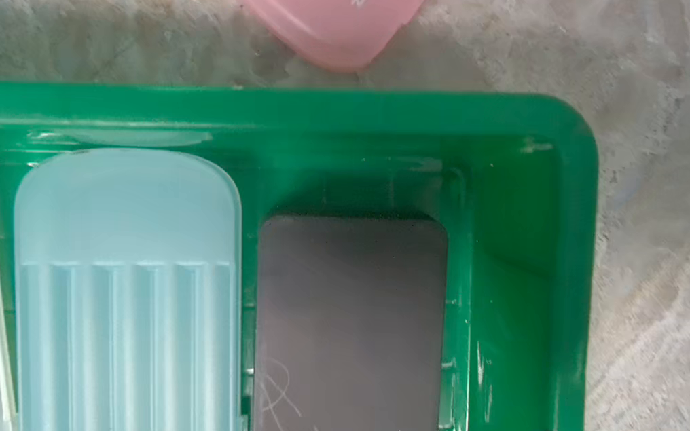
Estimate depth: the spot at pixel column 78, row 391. 16.7 centimetres
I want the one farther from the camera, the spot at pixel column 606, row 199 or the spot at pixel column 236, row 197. the spot at pixel column 606, row 199
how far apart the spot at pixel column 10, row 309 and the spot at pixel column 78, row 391 4.1 centimetres
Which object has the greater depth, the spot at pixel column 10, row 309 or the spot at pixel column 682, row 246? the spot at pixel column 682, row 246
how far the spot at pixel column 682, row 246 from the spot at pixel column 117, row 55 24.6 centimetres
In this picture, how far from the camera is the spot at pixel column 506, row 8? 18.8 centimetres
